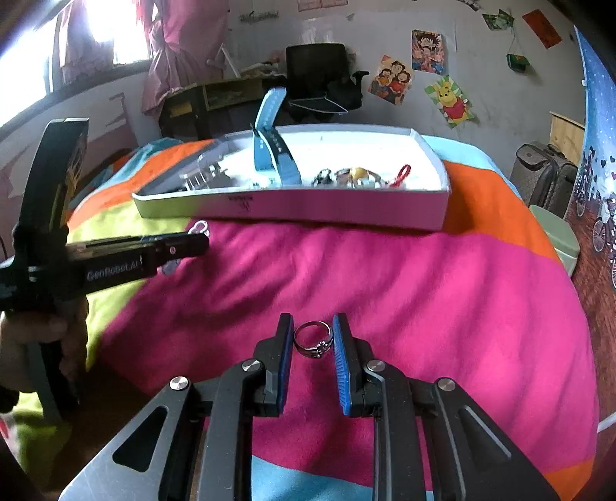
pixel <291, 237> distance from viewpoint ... 0.195 meters.
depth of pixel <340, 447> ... 0.085 meters.
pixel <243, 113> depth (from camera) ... 1.607 meters.
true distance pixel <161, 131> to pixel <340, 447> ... 1.462 meters.
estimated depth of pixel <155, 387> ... 0.107 meters.
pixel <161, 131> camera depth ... 0.979 meters.
